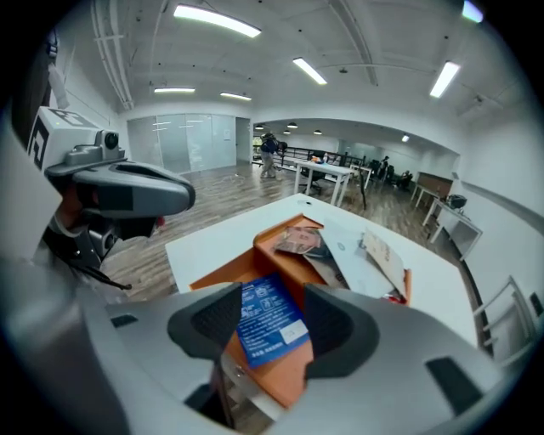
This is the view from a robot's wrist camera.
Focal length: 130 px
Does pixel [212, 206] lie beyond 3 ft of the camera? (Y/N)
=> Y
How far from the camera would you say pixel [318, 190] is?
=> Pixel [318, 190] sits about 9.7 ft away.
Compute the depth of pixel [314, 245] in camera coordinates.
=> Estimated at 0.6 ft.
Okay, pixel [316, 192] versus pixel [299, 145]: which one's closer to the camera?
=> Pixel [316, 192] is nearer the lens.
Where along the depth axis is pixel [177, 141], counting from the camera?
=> It's about 11.2 ft away.
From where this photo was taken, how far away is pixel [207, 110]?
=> It's about 11.8 ft away.
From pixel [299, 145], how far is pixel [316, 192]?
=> Looks like 10.9 ft.
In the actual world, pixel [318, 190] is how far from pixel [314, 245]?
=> 9.9 ft
